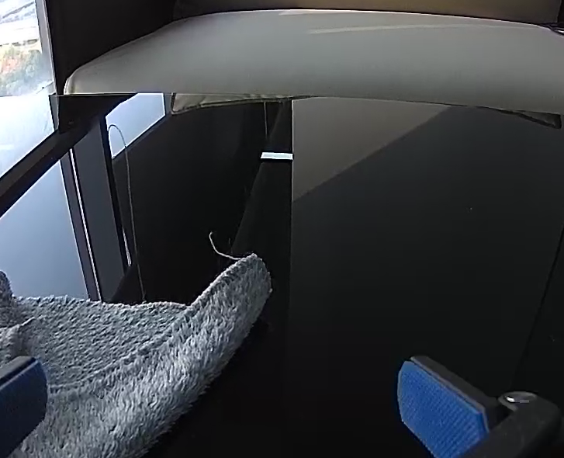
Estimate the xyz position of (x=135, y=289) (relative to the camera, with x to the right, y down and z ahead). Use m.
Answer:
(-0.072, 0.030, 0.278)

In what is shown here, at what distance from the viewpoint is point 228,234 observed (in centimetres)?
32.1

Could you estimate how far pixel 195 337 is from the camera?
0.753 ft

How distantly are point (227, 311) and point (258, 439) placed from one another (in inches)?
2.30

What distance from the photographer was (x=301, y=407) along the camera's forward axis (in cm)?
21.4

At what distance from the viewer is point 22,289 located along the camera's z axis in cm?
27.6

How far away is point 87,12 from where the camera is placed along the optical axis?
2.868 feet

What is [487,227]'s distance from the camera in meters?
0.326

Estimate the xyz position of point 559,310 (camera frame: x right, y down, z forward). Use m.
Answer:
(0.137, 0.039, 0.260)

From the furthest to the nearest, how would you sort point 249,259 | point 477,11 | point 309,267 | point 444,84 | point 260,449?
1. point 477,11
2. point 444,84
3. point 309,267
4. point 249,259
5. point 260,449

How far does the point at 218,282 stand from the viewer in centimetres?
24.5

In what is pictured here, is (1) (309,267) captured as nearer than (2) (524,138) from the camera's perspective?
Yes

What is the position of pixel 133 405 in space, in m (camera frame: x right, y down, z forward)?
(-0.053, 0.064, 0.198)

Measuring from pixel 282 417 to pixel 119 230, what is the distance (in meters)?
0.166

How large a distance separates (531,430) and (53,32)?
0.871m

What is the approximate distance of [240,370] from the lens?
0.229 m

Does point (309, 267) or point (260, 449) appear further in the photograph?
point (309, 267)

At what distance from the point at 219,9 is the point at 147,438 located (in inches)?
48.24

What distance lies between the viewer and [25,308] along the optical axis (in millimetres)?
253

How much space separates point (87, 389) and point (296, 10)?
103.5 cm

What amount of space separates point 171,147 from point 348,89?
1.393ft

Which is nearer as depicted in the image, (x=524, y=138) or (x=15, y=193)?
(x=15, y=193)

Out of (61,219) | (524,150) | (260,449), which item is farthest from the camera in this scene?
(524,150)
